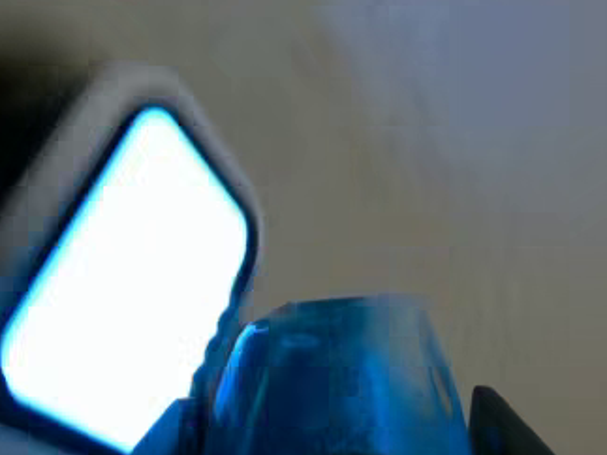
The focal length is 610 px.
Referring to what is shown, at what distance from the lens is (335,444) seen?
7.7cm

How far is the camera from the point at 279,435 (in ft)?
0.263

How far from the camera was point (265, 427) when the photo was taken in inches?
3.23

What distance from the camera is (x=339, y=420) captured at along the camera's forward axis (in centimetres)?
8.0

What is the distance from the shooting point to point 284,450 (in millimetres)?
78

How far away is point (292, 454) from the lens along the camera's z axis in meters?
0.077
